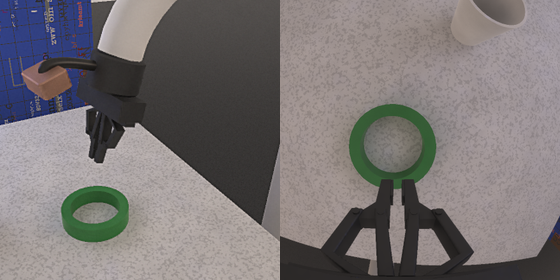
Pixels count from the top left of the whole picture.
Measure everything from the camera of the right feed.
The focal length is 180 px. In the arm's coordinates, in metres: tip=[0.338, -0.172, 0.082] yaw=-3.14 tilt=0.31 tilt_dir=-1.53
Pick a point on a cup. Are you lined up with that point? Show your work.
Cup: at (492, 4)
Spot straight below the gripper: (398, 152)
Error right in the image ≈ 0.109 m
Error up in the image ≈ 0.191 m
Image right, in the arm's axes = (cos(yaw), sin(yaw)) = (cos(-3.14), sin(-3.14)) = (-1.000, -0.002)
Image up, in the arm's axes = (-sin(yaw), cos(yaw)) = (0.002, -1.000)
Move = error right × image right + error up × image up = 0.109 × (-1.000, -0.002) + 0.191 × (0.002, -1.000) = (-0.109, -0.191) m
Goal = tip + move = (0.338, -0.172) + (-0.109, -0.191) = (0.229, -0.363) m
Length of the move = √((-0.109)² + (-0.191)²) = 0.220 m
Lined up (within 0.02 m)? 0.220 ≥ 0.02, so no
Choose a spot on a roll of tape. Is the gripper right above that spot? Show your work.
Roll of tape: at (378, 173)
Spot straight below the gripper: (398, 152)
Error right in the image ≈ -0.025 m
Error up in the image ≈ -0.024 m
Image right, in the arm's axes = (cos(yaw), sin(yaw)) = (cos(-3.14), sin(-3.14)) = (-1.000, -0.002)
Image up, in the arm's axes = (-sin(yaw), cos(yaw)) = (0.002, -1.000)
Move = error right × image right + error up × image up = -0.025 × (-1.000, -0.002) + (-0.024) × (0.002, -1.000) = (0.025, 0.024) m
Goal = tip + move = (0.338, -0.172) + (0.025, 0.024) = (0.363, -0.148) m
Length of the move = √(0.025² + 0.024²) = 0.035 m
Lined up (within 0.02 m)? 0.035 ≥ 0.02, so no
